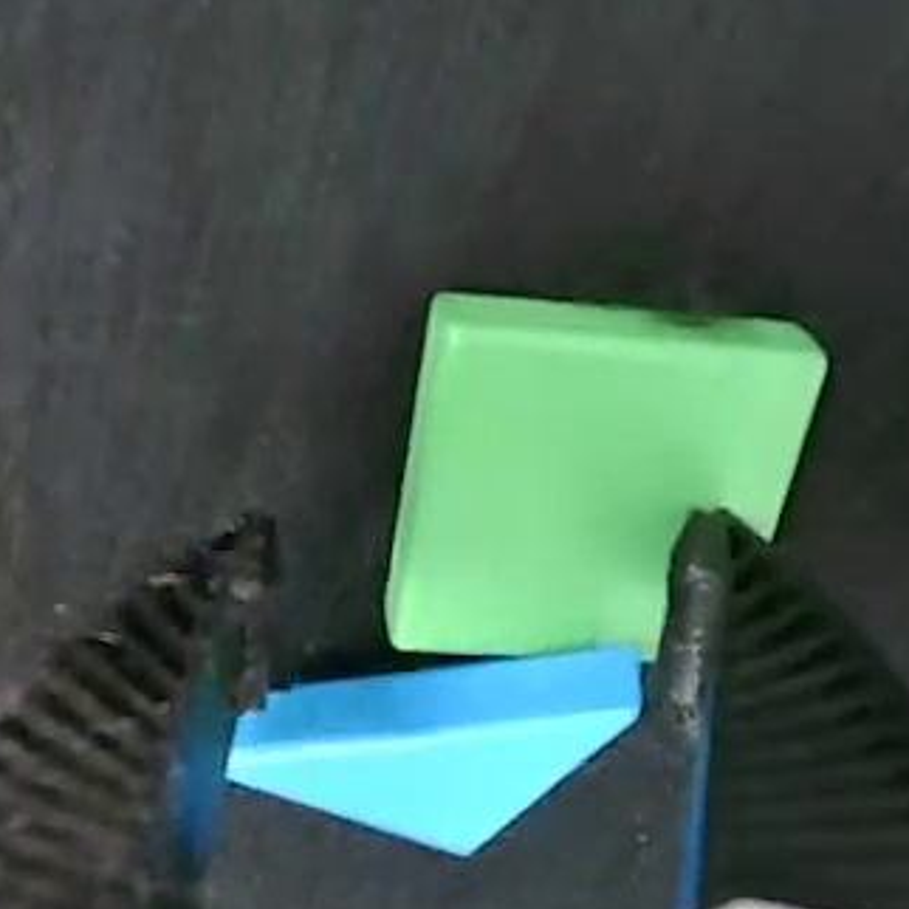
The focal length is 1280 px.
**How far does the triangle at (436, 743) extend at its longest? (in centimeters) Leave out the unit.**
4

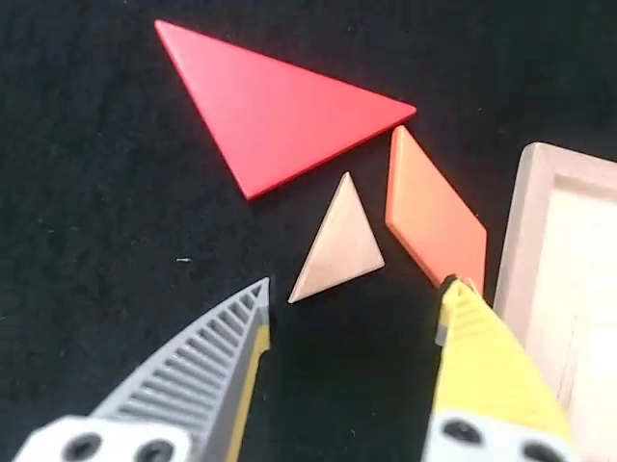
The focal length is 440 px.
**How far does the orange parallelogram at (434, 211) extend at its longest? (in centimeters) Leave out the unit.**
5

